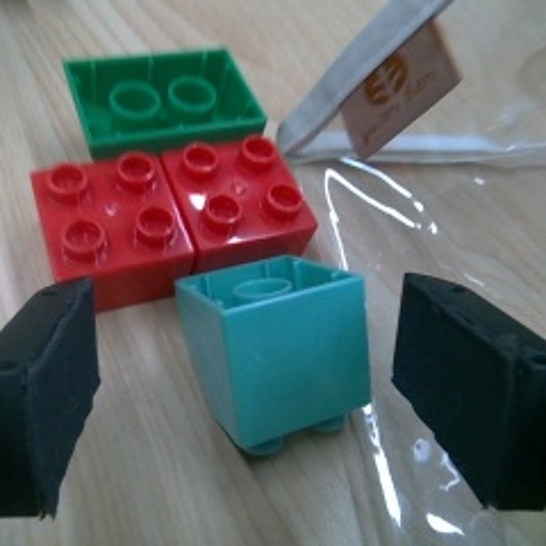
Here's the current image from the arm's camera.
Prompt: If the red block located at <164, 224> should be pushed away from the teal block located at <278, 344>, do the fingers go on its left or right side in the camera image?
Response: Right.

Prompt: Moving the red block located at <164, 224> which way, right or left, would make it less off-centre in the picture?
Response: Right.

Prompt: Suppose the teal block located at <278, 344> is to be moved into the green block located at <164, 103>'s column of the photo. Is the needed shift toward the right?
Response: No.

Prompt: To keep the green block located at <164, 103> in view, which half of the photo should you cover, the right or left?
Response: Right.

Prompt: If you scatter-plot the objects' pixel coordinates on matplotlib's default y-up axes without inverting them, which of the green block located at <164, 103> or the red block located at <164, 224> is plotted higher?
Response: The red block.

